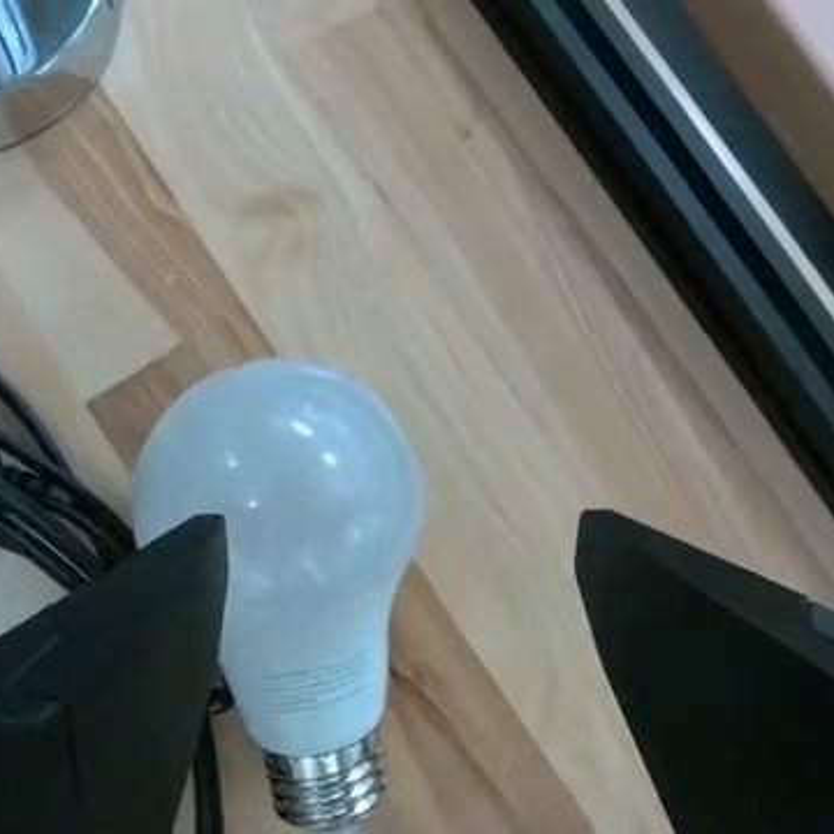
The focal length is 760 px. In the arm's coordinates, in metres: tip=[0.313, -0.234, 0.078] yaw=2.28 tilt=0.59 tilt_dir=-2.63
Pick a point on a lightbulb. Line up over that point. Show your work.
Lightbulb: at (276, 580)
Going straight down, the gripper lands at: (385, 547)
Gap right in the image ≈ -0.019 m
Gap up in the image ≈ -0.006 m
Image right, in the arm's axes = (cos(yaw), sin(yaw)) = (cos(2.28), sin(2.28)) = (-0.651, 0.759)
Image up, in the arm's axes = (-sin(yaw), cos(yaw)) = (-0.759, -0.651)
Move = gap right * image right + gap up * image up = -0.019 * (-0.651, 0.759) + (-0.006) * (-0.759, -0.651) = (0.017, -0.011) m
New position = tip + move = (0.313, -0.234) + (0.017, -0.011) = (0.330, -0.245) m
Distance to move = sqrt(0.017^2 + (-0.011)^2) = 0.02025 m
Lined up already (within 0.02 m)? 0.02025 >= 0.02, so no
